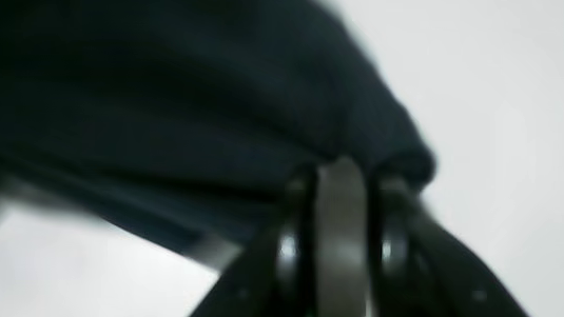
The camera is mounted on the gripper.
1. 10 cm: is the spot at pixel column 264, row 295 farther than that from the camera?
no
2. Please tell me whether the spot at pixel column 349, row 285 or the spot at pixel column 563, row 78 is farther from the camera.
the spot at pixel column 563, row 78
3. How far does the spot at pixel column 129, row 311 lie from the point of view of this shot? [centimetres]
34.6 cm
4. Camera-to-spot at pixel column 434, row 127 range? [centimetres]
35.5 cm
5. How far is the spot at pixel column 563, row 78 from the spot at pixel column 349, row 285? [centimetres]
32.7 cm
